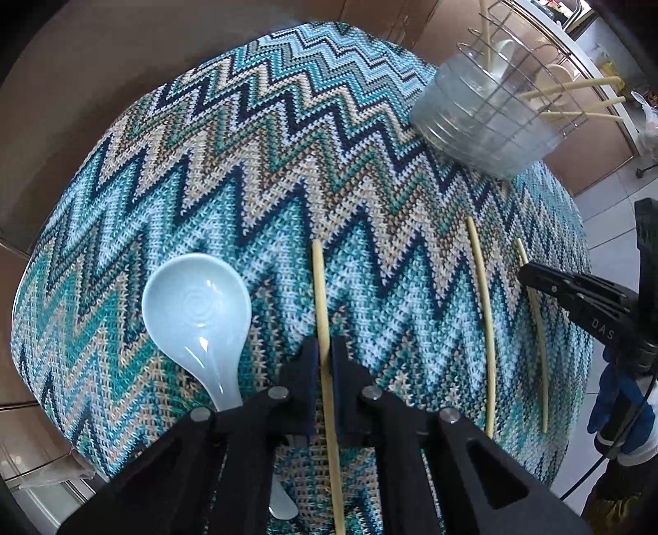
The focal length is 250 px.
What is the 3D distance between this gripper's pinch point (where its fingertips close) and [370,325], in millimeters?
26

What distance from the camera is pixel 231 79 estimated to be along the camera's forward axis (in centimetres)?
16.2

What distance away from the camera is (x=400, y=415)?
66 millimetres

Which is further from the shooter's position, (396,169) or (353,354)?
(396,169)

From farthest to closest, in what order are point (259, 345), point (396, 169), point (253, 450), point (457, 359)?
point (396, 169) → point (457, 359) → point (259, 345) → point (253, 450)

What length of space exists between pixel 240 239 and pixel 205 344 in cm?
5.7

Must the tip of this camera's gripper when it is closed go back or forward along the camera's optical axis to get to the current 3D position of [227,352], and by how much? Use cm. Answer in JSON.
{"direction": "back", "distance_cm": 2.6}

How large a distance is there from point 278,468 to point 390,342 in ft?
0.30

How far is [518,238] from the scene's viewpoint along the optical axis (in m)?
0.19

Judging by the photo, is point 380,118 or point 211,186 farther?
point 380,118

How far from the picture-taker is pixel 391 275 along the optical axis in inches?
5.66

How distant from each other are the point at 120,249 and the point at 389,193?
173 millimetres

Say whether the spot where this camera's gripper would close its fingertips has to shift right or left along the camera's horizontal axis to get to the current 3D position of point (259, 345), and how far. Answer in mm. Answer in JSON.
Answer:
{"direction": "left", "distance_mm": 32}

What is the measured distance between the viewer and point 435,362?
135 mm

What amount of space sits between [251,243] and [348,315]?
0.209 ft

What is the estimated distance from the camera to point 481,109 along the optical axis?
0.426ft

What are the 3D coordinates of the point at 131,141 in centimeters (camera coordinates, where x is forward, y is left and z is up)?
(12.3, 14.1, 9.9)

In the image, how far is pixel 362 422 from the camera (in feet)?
0.23

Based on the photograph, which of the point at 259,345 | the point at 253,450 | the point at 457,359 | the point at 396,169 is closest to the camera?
the point at 253,450

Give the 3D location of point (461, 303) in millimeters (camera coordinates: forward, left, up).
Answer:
(151, -91, -17)

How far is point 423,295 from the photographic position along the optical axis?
14.6 cm

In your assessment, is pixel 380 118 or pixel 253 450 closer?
pixel 253 450

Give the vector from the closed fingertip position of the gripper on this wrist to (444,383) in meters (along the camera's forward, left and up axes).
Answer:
(0.002, -0.073, -0.031)

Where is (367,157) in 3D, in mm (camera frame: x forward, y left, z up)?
(165, -30, 86)

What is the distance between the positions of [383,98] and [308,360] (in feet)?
0.78

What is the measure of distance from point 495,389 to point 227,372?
17.7 cm

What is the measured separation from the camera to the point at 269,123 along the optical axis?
15.4 cm
